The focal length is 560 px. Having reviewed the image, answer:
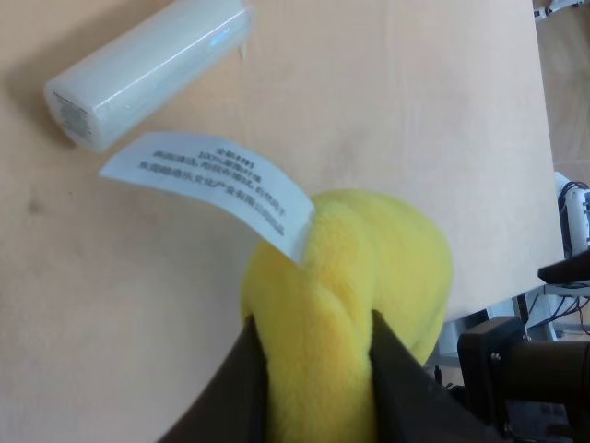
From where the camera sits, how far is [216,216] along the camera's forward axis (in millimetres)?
411

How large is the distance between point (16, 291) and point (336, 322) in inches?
11.01

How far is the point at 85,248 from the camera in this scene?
1.136 feet

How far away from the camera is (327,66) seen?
49.9cm

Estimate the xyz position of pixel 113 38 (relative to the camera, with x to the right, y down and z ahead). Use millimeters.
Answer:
(-119, -120, 369)

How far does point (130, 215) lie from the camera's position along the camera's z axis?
367 millimetres

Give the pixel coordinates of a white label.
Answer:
(213, 180)

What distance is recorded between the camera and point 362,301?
10.3cm

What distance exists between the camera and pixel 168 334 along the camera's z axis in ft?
1.241

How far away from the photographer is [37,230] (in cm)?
32.9

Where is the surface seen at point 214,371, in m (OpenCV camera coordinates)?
(-0.014, 0.024, 0.092)

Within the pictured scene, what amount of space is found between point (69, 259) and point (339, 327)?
0.285 metres

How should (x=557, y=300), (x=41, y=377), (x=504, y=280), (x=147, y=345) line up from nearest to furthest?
(x=41, y=377), (x=147, y=345), (x=504, y=280), (x=557, y=300)

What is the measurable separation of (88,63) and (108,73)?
1.4 cm

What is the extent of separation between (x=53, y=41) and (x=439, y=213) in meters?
0.406

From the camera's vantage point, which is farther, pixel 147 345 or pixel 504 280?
pixel 504 280

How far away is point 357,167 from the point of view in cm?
51.6

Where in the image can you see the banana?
(369, 268)

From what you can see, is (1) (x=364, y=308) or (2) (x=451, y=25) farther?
(2) (x=451, y=25)
